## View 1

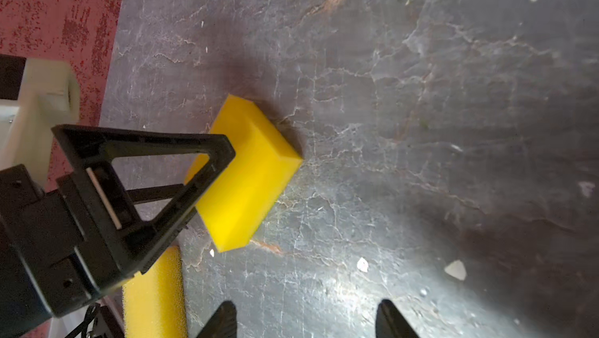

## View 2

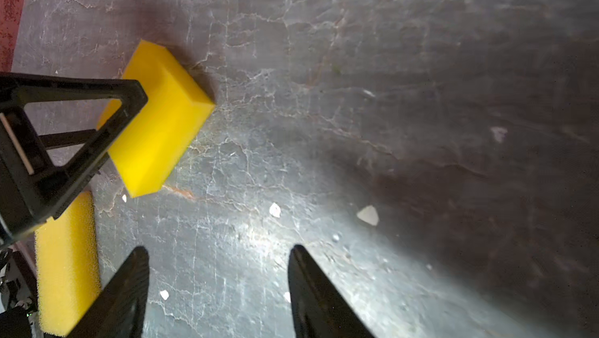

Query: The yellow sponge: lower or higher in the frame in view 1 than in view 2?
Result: Lower.
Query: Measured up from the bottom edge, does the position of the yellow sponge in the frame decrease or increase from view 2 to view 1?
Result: Decrease.
